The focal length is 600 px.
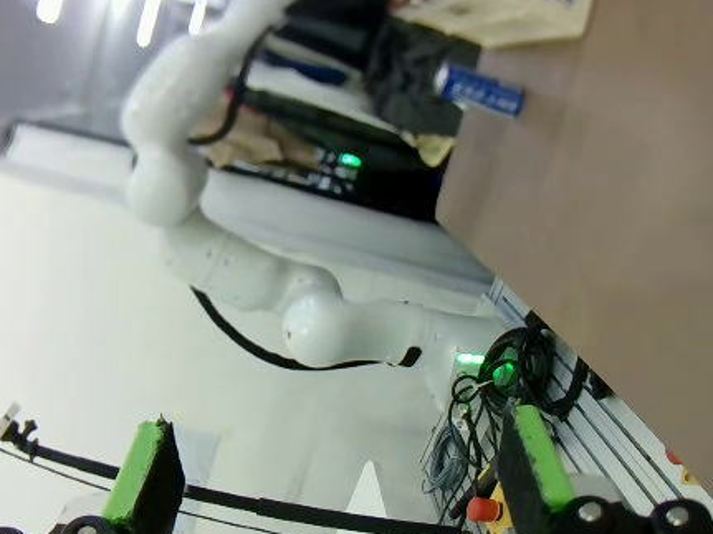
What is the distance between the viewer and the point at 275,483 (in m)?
1.805

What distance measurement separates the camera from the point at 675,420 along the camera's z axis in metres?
0.446

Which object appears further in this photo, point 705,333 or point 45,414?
point 45,414

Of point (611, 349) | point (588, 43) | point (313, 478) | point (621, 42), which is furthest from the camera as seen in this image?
point (313, 478)

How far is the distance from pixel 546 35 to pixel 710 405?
556mm

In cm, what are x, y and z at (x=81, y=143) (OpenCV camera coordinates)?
(-78.8, -35.4, 159.1)

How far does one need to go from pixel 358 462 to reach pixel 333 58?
1.190 m

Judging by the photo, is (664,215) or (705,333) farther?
(664,215)

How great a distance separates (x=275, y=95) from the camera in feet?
5.067

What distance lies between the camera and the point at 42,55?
198.0cm

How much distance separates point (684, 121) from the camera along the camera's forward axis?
0.504 metres

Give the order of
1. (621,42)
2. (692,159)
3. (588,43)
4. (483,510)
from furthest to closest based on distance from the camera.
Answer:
(483,510) > (588,43) > (621,42) > (692,159)

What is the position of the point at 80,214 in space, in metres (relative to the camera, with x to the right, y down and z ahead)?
(-0.744, -0.139, 1.512)

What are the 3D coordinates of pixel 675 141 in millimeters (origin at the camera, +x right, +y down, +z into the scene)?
(306, -116, 514)

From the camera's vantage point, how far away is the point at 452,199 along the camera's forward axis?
104.0cm

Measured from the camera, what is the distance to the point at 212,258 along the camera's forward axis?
0.903m

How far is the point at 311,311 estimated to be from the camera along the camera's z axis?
35.38 inches

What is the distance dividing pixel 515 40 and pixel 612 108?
0.928 ft

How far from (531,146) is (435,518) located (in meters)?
0.685

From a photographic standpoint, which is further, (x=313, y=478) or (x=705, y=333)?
(x=313, y=478)

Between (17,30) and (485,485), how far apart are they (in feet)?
6.789

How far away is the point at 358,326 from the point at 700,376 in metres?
0.559

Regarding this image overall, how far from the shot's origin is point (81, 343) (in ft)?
5.327
